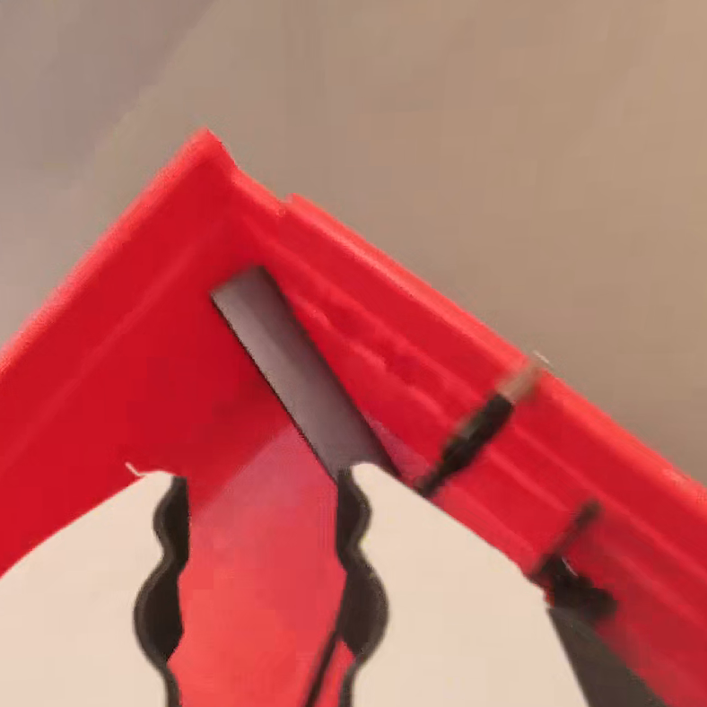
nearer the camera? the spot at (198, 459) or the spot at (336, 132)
Looking at the spot at (198, 459) and the spot at (336, 132), what sits nearer the lens is the spot at (198, 459).
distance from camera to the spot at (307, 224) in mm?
The picture puts the spot at (307, 224) at a depth of 205 millimetres.
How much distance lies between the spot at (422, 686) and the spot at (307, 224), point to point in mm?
Straight-line distance, the spot at (422, 686) to the spot at (307, 224): 148 millimetres.
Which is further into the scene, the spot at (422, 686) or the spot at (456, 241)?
As for the spot at (422, 686) and the spot at (456, 241), the farther away is the spot at (456, 241).
